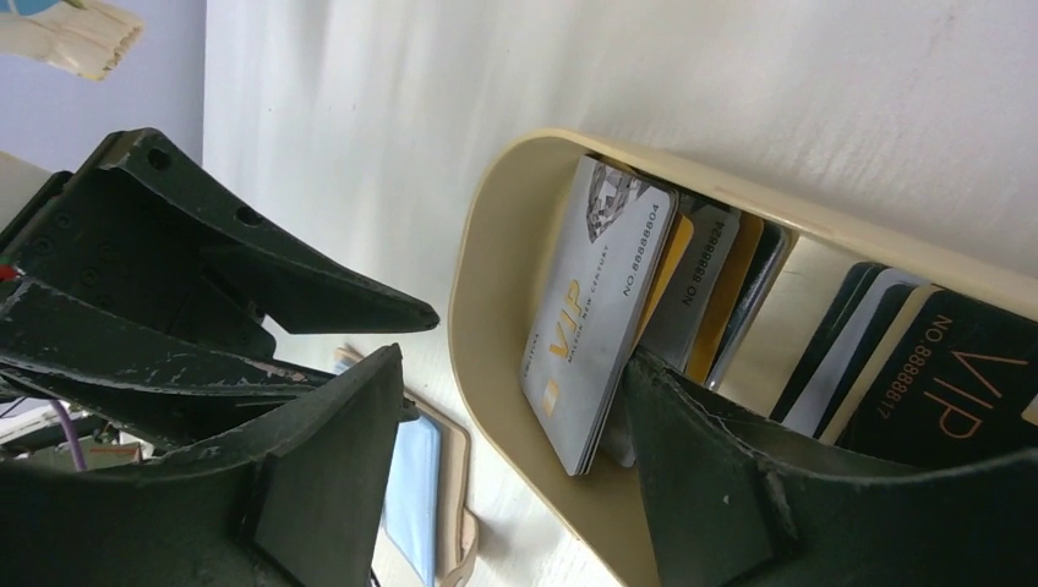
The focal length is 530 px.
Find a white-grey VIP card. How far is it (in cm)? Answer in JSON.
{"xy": [617, 213], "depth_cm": 14.8}
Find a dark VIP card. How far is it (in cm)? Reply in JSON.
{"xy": [949, 394], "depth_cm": 10.1}
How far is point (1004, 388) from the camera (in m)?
0.095
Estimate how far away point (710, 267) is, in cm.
13.7
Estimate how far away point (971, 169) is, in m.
0.109
